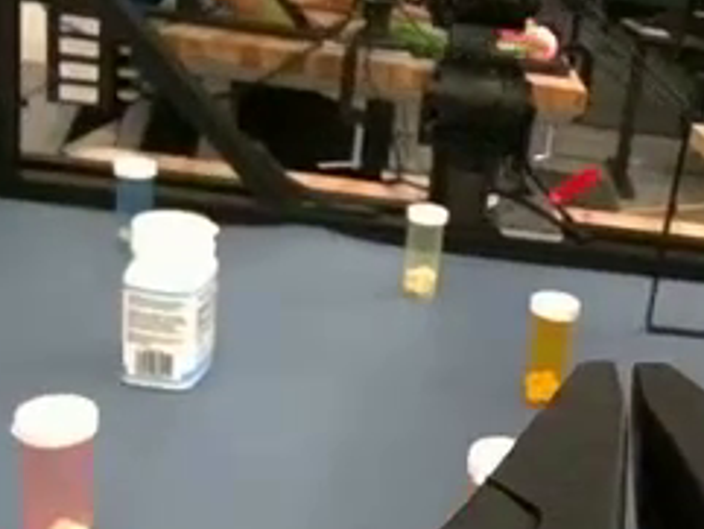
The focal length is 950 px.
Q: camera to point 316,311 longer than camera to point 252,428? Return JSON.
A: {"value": true}
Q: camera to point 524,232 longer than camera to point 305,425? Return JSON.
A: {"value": true}
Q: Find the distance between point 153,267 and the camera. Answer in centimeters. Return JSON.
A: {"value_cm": 51.2}
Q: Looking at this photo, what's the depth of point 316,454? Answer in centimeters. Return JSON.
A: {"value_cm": 47.2}
